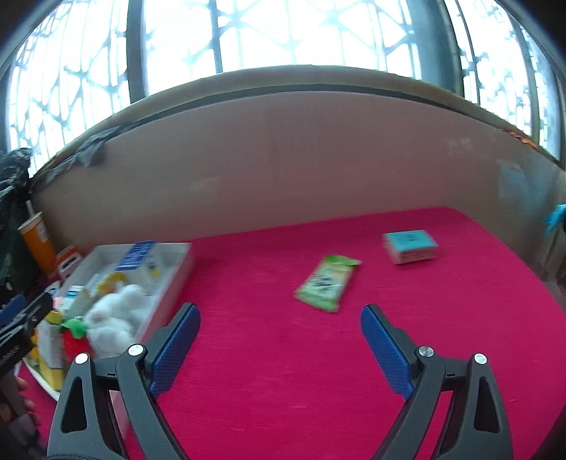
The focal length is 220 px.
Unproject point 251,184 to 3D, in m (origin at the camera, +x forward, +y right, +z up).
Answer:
(0.382, -0.051, 0.108)

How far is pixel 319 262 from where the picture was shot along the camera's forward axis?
32.3 centimetres

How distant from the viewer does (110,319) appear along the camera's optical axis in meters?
0.182

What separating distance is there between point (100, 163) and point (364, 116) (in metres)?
0.528

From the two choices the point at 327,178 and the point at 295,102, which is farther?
the point at 327,178

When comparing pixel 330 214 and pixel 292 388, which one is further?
pixel 330 214

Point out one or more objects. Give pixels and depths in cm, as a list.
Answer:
- light-blue box (410,246): 28.1 cm
- green snack packet (327,283): 26.8 cm
- pink wall (283,159): 36.3 cm

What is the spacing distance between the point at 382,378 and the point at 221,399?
0.156 metres

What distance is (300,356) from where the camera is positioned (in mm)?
200

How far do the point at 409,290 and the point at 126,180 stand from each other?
52.6 cm

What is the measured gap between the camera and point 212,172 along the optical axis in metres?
0.363

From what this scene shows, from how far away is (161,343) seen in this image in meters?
0.072

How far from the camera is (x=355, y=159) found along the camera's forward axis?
370 mm

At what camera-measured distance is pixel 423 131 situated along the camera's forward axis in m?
0.338

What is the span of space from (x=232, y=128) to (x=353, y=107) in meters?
0.217

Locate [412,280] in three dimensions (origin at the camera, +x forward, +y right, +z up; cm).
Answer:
(26.2, 18.6, -5.0)

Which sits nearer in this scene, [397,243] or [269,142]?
[397,243]

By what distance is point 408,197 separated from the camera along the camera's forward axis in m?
0.417
